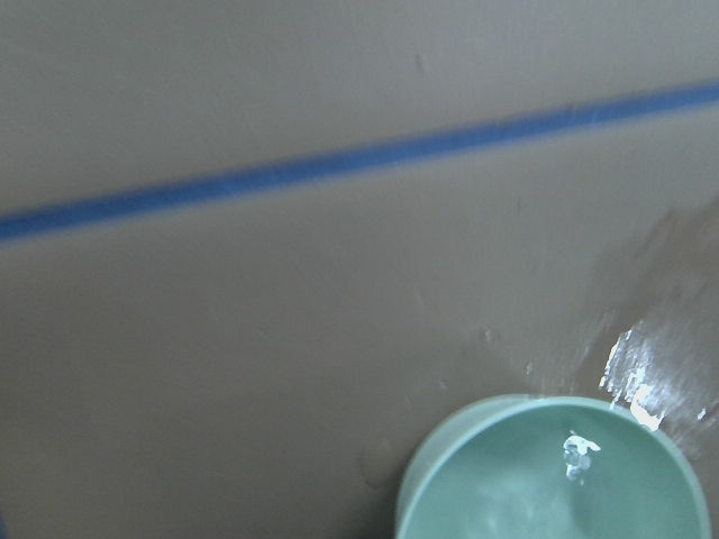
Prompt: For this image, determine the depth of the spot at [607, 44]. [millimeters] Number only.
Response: 224

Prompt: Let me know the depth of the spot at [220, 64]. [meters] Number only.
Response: 0.202

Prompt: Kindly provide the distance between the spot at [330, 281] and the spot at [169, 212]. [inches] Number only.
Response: 2.7

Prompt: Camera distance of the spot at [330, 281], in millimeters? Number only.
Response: 212

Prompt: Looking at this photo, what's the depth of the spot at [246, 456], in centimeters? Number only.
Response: 21.1

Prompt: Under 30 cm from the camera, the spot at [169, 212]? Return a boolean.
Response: true

